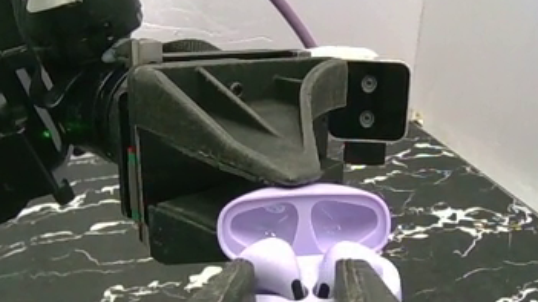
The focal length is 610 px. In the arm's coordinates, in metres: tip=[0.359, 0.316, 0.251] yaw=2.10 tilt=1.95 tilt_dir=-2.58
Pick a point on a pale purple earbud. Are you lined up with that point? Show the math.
Pale purple earbud: at (272, 256)
Spot straight below the gripper: (292, 287)
Offset right in the picture: about -0.006 m
Offset up in the picture: about 0.006 m
Picture right, in the arm's axes = (cos(yaw), sin(yaw)) = (cos(2.10), sin(2.10)) = (-0.505, 0.863)
Picture up, in the arm's axes = (-sin(yaw), cos(yaw)) = (-0.863, -0.505)
Move = offset right * picture right + offset up * picture up = -0.006 * (-0.505, 0.863) + 0.006 * (-0.863, -0.505) = (-0.002, -0.008) m
New position = tip + move = (0.359, 0.316) + (-0.002, -0.008) = (0.357, 0.308) m
Distance to move = sqrt((-0.002)^2 + (-0.008)^2) = 0.008 m
Lined up (within 0.02 m)? 0.008 < 0.02, so yes
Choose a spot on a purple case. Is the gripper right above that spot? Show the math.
Purple case: at (316, 216)
Spot straight below the gripper: (292, 287)
Offset right in the picture: about 0.005 m
Offset up in the picture: about 0.022 m
Picture right, in the arm's axes = (cos(yaw), sin(yaw)) = (cos(2.10), sin(2.10)) = (-0.505, 0.863)
Picture up, in the arm's axes = (-sin(yaw), cos(yaw)) = (-0.863, -0.505)
Move = offset right * picture right + offset up * picture up = 0.005 * (-0.505, 0.863) + 0.022 * (-0.863, -0.505) = (-0.022, -0.007) m
New position = tip + move = (0.359, 0.316) + (-0.022, -0.007) = (0.337, 0.309) m
Distance to move = sqrt((-0.022)^2 + (-0.007)^2) = 0.023 m
Lined up (within 0.02 m)? 0.023 >= 0.02, so no
